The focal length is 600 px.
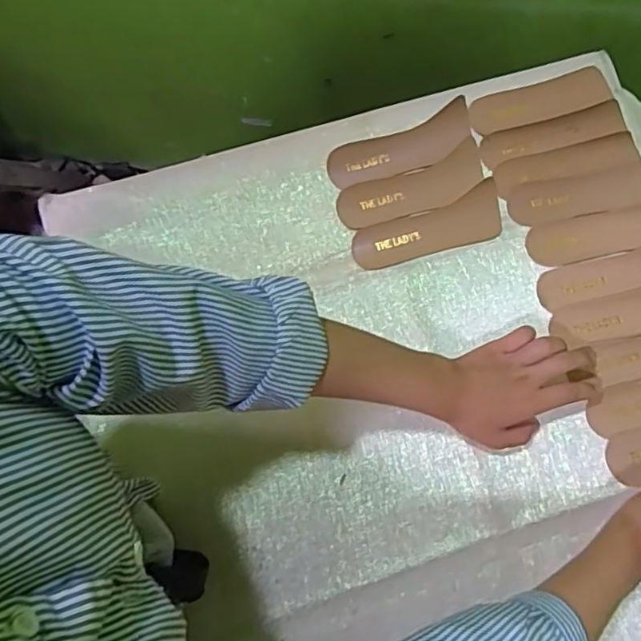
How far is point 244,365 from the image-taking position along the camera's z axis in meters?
0.386

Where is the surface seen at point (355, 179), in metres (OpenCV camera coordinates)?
(0.036, -0.144, 0.597)

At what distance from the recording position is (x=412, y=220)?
0.589 meters

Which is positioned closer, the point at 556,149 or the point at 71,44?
the point at 556,149

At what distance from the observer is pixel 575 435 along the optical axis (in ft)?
1.742

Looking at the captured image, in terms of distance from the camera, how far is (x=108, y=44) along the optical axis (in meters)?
1.012

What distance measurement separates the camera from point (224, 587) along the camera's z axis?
0.544 meters

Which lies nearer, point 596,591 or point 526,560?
point 596,591

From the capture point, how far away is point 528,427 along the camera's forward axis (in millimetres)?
522

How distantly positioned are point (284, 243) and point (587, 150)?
321 mm

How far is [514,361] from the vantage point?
1.647 feet

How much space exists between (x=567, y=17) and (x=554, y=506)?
635 mm

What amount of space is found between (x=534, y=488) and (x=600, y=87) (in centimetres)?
39.2

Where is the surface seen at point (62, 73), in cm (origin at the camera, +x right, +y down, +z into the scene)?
(-45.4, -44.4, 109.2)

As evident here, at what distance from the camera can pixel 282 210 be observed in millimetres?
610

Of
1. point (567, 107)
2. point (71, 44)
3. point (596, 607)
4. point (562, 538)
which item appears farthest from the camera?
point (71, 44)

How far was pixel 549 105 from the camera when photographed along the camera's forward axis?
56.7 cm

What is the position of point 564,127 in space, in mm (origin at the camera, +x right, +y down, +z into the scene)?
(247, -195, 565)

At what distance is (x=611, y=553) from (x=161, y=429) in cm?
38.4

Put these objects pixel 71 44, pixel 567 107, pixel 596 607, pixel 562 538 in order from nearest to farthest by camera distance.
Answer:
1. pixel 596 607
2. pixel 562 538
3. pixel 567 107
4. pixel 71 44

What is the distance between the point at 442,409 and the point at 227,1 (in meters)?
0.706

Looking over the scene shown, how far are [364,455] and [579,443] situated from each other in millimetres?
191

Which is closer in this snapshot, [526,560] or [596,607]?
[596,607]
